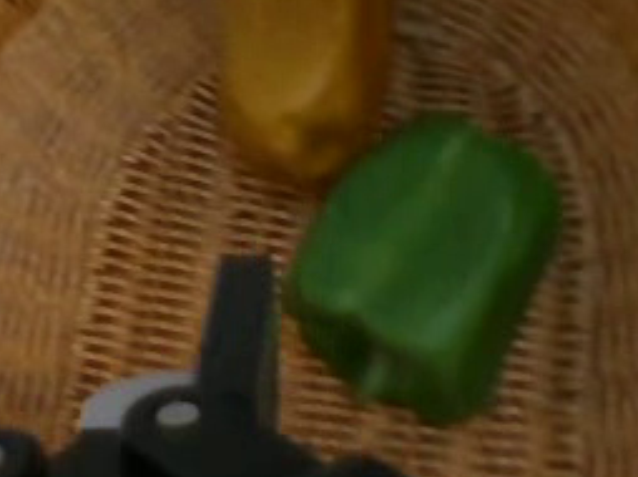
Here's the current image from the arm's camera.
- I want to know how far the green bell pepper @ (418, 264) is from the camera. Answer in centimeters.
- 43.4 centimeters
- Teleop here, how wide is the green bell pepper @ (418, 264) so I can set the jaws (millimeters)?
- 66 millimeters
